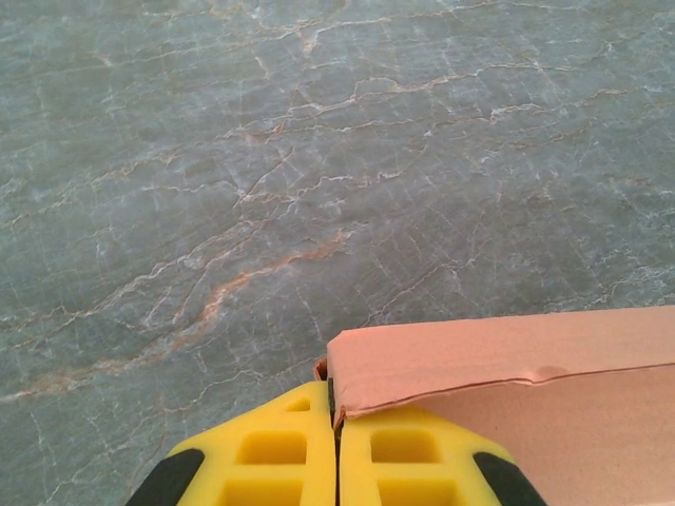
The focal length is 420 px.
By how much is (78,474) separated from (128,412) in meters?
0.029

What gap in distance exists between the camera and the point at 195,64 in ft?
0.916

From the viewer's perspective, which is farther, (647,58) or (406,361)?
(647,58)

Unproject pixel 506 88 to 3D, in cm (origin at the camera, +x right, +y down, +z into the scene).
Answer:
(12.2, -11.6, 28.9)

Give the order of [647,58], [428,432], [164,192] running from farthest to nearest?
[647,58], [164,192], [428,432]

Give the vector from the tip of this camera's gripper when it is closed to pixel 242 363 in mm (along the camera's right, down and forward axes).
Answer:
(-44, 17, 103)

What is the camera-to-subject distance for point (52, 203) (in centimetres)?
22.7

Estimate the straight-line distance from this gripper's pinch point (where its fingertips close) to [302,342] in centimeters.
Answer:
11.1

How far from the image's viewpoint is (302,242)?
226 mm

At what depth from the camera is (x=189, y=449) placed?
2.52 inches

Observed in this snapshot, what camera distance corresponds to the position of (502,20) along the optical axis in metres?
0.321

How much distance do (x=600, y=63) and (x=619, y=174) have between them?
0.337 ft

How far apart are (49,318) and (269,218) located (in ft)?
0.391

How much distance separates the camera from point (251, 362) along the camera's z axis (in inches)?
7.77

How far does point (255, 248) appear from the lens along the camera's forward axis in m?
0.223

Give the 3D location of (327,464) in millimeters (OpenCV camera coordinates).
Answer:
(-1, 31, 61)

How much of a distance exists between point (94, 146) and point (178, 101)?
2.28 inches

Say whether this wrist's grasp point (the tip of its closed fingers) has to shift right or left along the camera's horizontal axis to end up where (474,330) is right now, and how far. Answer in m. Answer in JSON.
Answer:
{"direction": "right", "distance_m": 0.028}

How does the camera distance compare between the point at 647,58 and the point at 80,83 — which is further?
the point at 647,58

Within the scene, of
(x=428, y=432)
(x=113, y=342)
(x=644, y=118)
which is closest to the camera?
(x=428, y=432)

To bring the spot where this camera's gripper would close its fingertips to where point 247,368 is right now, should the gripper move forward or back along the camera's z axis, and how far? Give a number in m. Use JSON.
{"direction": "forward", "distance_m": 0.102}

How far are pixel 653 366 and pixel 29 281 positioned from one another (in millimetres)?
251

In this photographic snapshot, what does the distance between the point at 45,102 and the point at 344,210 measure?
0.655 ft

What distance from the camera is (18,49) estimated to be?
0.275m

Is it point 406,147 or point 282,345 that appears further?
point 406,147

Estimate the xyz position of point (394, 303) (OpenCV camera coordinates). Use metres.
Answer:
(0.032, 0.025, 0.215)

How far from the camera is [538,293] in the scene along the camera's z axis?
0.222 meters
